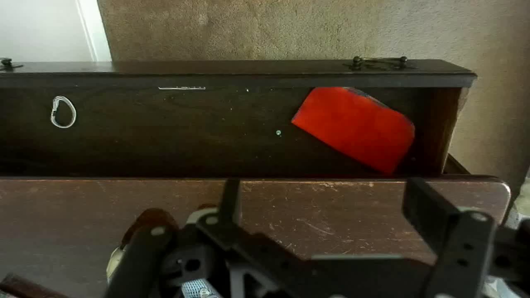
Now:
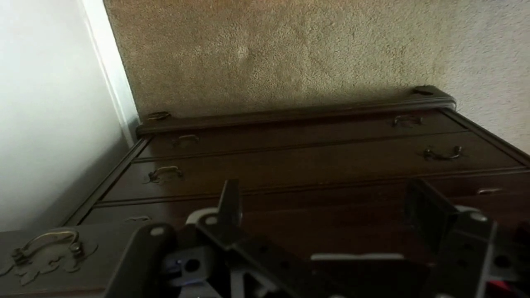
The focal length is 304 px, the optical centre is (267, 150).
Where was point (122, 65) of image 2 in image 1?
[101, 22]
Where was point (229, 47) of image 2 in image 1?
[191, 14]
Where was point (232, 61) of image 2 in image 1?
[193, 26]
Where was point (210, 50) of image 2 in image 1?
[175, 15]
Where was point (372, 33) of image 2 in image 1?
[312, 11]
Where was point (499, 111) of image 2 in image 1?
hidden
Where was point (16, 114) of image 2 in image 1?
[1, 38]
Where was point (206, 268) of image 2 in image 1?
on the gripper
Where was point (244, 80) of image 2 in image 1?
[204, 44]
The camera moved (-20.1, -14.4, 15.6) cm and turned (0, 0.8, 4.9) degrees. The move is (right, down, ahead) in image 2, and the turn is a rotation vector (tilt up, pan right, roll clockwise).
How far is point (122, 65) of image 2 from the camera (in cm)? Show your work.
Same point in image 1: (101, 22)
Lens distortion: small
Corrected for the turn = (101, 22) rotated by (0, -0.8, -4.9) degrees = (85, 36)
Parallax in x = 85 - 122 = -37 px
Pixels from centre = 85 - 267 = -182 px
Depth = (focal length * move right - pixels from centre * move ahead) / parallax = (304 * (-20.1) - (-182) * 15.6) / (-37) = (-6110.4 - (-2839.2)) / (-37) = -3271.2 / (-37) = 88.4 cm
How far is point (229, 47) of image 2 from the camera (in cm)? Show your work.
Same point in image 1: (191, 14)
Lens distortion: small
Corrected for the turn = (191, 14) rotated by (0, -0.8, -4.9) degrees = (175, 21)
Parallax in x = 175 - 229 = -54 px
Pixels from centre = 175 - 267 = -92 px
Depth = (focal length * move right - pixels from centre * move ahead) / parallax = (304 * (-20.1) - (-92) * 15.6) / (-54) = (-6110.4 - (-1435.2)) / (-54) = -4675.2 / (-54) = 86.6 cm
